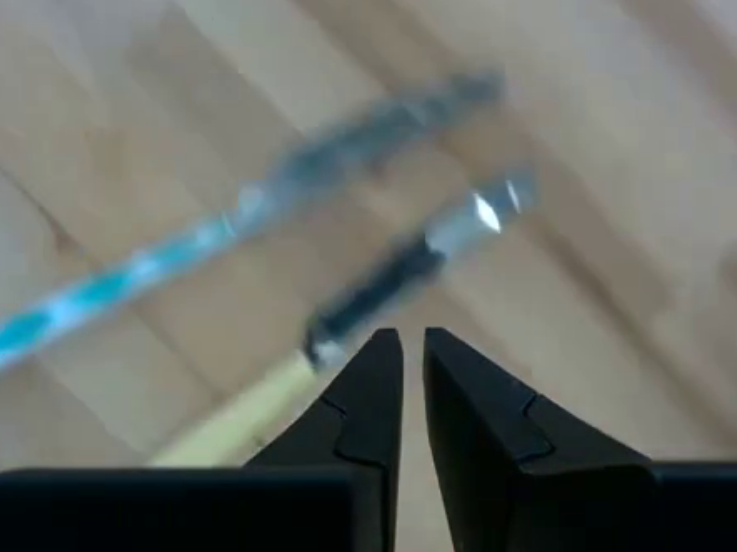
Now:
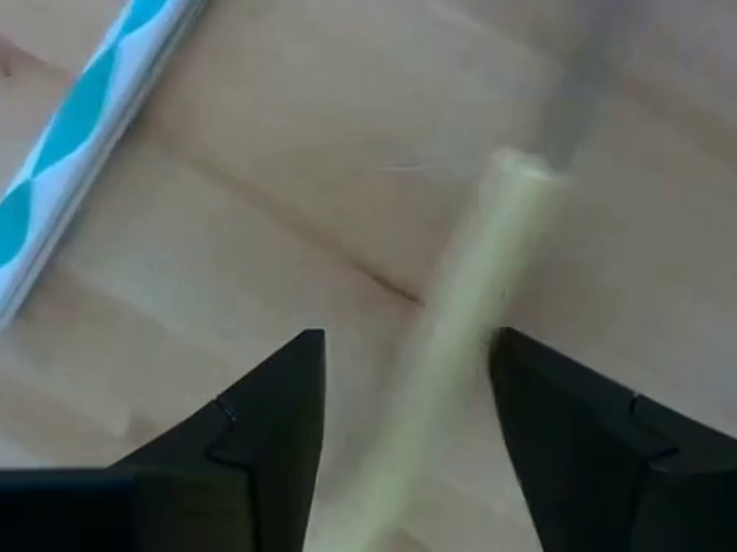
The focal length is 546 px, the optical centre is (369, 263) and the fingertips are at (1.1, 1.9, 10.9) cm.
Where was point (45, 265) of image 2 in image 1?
[28, 358]
